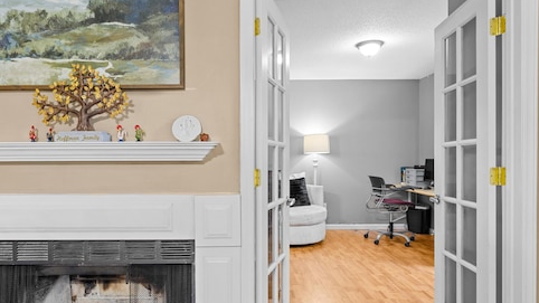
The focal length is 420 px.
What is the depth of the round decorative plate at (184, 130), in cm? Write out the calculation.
Edges: (171, 129), (202, 129)
True size ≈ 14.5 cm
Size in pixels = 202 - 171 = 31 px
Distance from the camera = focal length * true size / size in pixels = 420 * 14.5 / 31 = 196.5 cm
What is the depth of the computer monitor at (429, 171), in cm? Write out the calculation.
Edges: (429, 158), (429, 181)
True size ≈ 35.1 cm
Size in pixels = 181 - 158 = 23 px
Distance from the camera = focal length * true size / size in pixels = 420 * 35.1 / 23 = 641.0 cm
